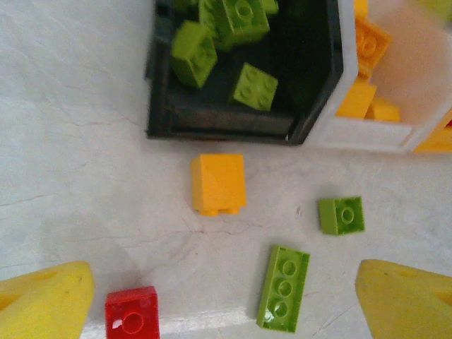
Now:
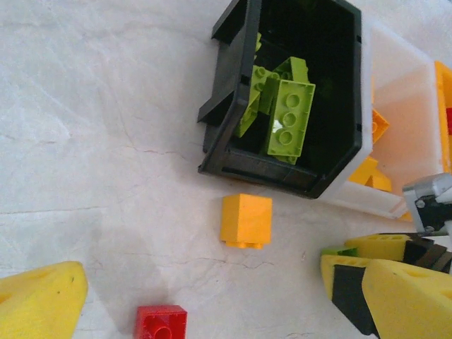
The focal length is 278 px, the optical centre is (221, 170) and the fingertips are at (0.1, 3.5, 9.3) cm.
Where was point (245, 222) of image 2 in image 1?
[211, 187]
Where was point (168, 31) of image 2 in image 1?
out of view
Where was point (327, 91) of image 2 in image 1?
[299, 8]
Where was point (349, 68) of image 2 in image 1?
out of view
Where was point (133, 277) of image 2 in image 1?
[98, 264]
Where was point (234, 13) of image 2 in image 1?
out of view
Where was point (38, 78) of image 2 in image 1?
out of view
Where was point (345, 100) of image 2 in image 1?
[317, 14]
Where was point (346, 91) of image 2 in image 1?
[318, 2]
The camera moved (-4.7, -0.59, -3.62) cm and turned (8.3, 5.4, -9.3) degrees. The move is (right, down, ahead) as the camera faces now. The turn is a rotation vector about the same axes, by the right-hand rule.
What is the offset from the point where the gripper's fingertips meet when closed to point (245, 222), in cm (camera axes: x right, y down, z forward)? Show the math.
Match in image 1: (211, 187)
Lens distortion: small
Corrected for the turn = (211, 187) rotated by (-8.3, -5.4, 9.3) degrees = (178, 224)
Parallax in x = 178 − 245 = -67 px
Pixels from centre = 178 − 221 = -43 px
Depth = (focal length × move right − pixels from centre × move ahead) / parallax = (278 × (-4.7) − (-43) × (-3.62)) / (-67) = (-1306.6 − 155.66) / (-67) = -1462.26 / (-67) = 21.8 cm
Right of the camera = (x − centre x) × depth / focal length = (245 − 221) × 21.8 / 278 = 1.9 cm
Down from the camera = (y − centre y) × depth / focal length = (222 − 170) × 21.8 / 278 = 4.1 cm
From the fingertips = (right, down, depth) − fingertips = (1.9, 4.1, 21.8) − (0.1, 3.5, 9.3) = (1.8, 0.6, 12.5) cm
Between the fingers? no
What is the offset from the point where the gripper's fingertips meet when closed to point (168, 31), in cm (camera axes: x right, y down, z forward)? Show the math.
Match in image 1: out of view, so can't triangulate
Estimated depth ≈ 25.5 cm
Right of the camera ≈ -5.0 cm
Down from the camera ≈ -12.9 cm
From the fingertips = (right, down, depth) − fingertips = (-5.0, -12.9, 25.5) − (0.1, 3.5, 9.3) = (-5.1, -16.4, 16.2) cm
Between the fingers? no
